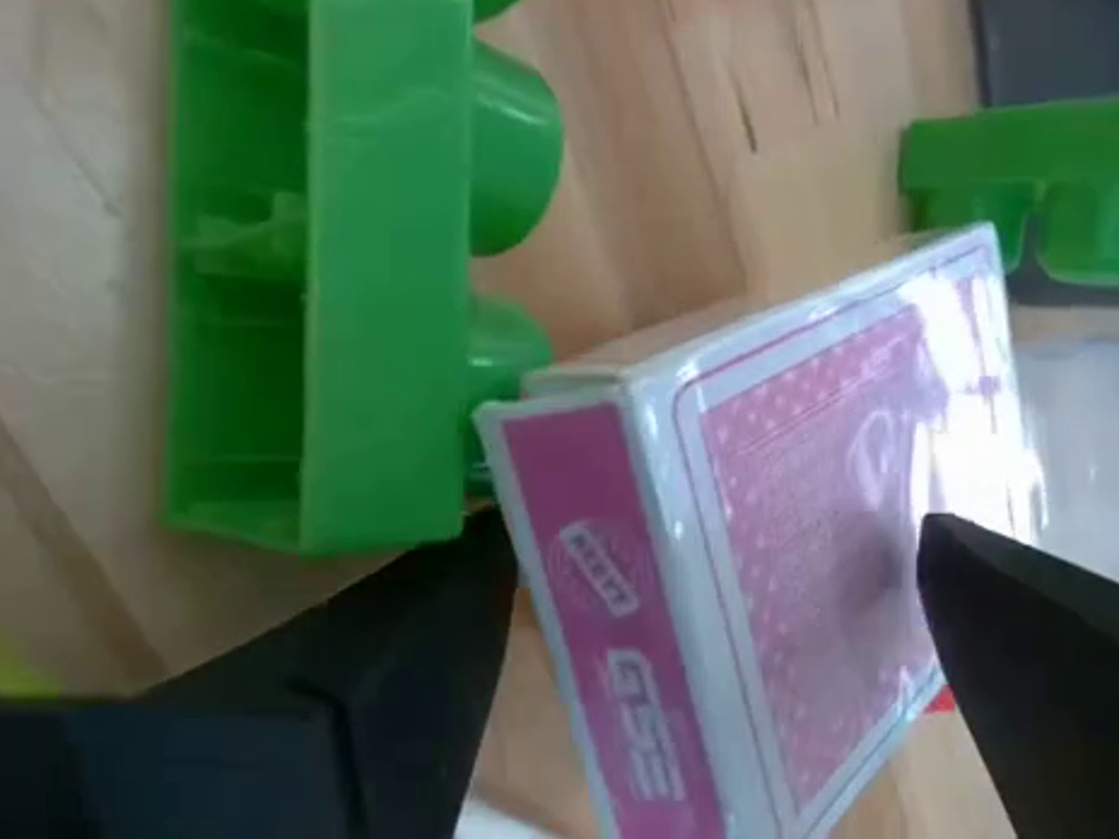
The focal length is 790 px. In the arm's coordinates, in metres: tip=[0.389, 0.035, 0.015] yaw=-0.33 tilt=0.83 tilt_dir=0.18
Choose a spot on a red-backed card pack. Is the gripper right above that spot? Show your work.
Red-backed card pack: at (813, 514)
Spot straight below the gripper: (722, 540)
Gap right in the image ≈ -0.003 m
Gap up in the image ≈ 0.005 m
Image right, in the arm's axes = (cos(yaw), sin(yaw)) = (cos(-0.33), sin(-0.33)) = (0.946, -0.324)
Image up, in the arm's axes = (-sin(yaw), cos(yaw)) = (0.324, 0.946)
Move = gap right × image right + gap up × image up = -0.003 × (0.946, -0.324) + 0.005 × (0.324, 0.946) = (-0.001, 0.006) m
Goal = tip + move = (0.389, 0.035) + (-0.001, 0.006) = (0.388, 0.041) m
Length of the move = √((-0.001)² + 0.006²) = 0.006 m
Lined up (within 0.02 m)? 0.006 < 0.02, so yes
